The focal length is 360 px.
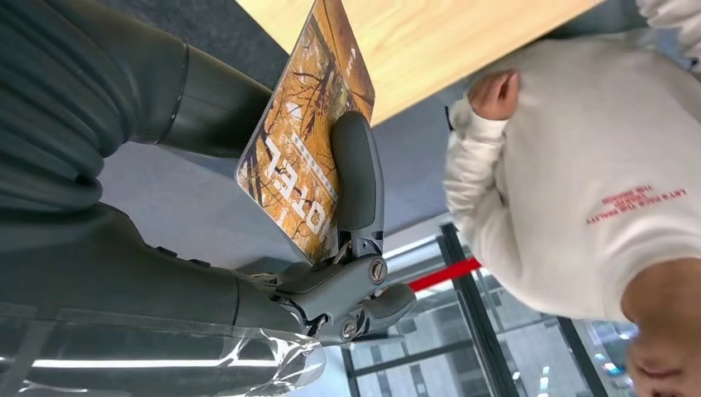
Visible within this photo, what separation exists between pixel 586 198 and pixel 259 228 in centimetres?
226.4

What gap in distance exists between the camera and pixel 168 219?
2090mm

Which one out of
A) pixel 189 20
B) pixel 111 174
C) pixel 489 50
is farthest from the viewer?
pixel 111 174

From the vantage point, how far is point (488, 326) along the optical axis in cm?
271.1

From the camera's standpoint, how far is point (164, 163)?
65.37 inches

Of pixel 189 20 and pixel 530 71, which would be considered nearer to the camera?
pixel 530 71

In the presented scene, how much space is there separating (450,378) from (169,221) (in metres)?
2.334

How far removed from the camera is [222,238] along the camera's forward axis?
8.255 feet

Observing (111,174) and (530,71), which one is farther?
(111,174)

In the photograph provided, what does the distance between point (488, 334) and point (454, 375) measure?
1.394 feet

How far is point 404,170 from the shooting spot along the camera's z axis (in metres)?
2.460

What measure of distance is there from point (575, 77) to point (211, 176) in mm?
1682

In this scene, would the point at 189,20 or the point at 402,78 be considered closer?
the point at 402,78

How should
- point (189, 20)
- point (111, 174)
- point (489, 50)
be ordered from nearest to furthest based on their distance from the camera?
point (489, 50) → point (189, 20) → point (111, 174)

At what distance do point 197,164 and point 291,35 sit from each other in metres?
1.493

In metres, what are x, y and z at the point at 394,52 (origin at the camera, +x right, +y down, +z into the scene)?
(0.058, -0.192, 0.452)

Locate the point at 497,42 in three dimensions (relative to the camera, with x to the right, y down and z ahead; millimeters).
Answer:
(201, -219, 481)

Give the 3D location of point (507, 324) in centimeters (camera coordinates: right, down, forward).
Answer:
(122.2, 93.9, 274.2)

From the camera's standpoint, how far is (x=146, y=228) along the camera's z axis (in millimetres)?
2120

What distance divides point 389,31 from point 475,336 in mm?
2745

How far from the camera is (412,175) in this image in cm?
256.9

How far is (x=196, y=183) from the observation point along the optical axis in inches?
73.03

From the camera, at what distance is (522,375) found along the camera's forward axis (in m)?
2.601
